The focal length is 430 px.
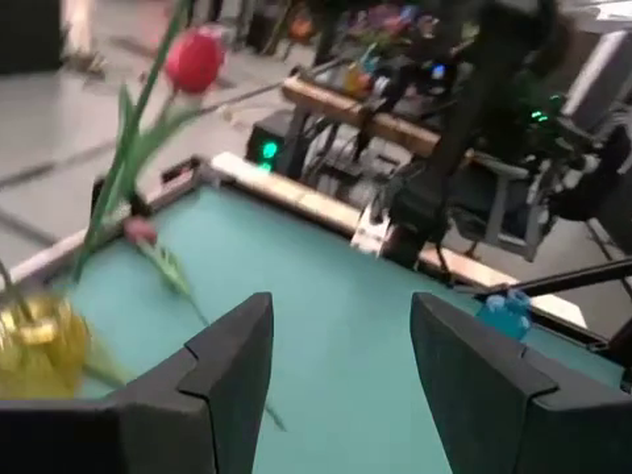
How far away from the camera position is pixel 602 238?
3.830 meters

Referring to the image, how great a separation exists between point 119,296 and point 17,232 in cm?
165.1

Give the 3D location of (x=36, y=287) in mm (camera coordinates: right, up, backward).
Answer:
(-301, -55, -449)

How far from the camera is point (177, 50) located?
288mm

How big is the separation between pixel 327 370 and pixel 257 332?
429 mm

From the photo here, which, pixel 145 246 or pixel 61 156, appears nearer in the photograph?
pixel 145 246

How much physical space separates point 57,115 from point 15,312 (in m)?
2.996

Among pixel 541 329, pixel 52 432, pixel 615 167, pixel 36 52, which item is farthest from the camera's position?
pixel 36 52

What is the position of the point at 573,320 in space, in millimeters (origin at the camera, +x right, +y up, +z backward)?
(445, -145, -738)

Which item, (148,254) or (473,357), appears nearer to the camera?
(473,357)

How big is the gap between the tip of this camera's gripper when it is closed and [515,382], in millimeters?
51

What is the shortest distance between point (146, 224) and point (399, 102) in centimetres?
150.6

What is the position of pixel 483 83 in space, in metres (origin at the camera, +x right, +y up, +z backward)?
(0.211, 0.193, -0.539)

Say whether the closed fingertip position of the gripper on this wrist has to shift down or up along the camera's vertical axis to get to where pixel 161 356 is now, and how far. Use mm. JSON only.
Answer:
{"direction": "down", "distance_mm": 103}

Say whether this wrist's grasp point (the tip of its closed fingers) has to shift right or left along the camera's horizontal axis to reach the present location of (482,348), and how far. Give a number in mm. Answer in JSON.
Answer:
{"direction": "right", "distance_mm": 21}

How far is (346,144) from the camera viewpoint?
2995 millimetres

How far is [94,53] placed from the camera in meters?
3.721

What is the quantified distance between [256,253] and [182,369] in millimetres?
571

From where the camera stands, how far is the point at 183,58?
284mm

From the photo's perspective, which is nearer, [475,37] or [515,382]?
[515,382]

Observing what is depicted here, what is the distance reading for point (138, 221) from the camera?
576mm

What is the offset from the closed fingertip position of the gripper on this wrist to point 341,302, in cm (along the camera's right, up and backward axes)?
(2.7, -7.1, -48.8)

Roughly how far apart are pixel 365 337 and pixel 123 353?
0.289 meters

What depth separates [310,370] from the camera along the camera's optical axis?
0.480m

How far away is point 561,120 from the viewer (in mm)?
1640

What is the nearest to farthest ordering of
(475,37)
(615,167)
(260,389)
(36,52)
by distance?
(260,389)
(475,37)
(615,167)
(36,52)

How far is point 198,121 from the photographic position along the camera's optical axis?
341.5 cm
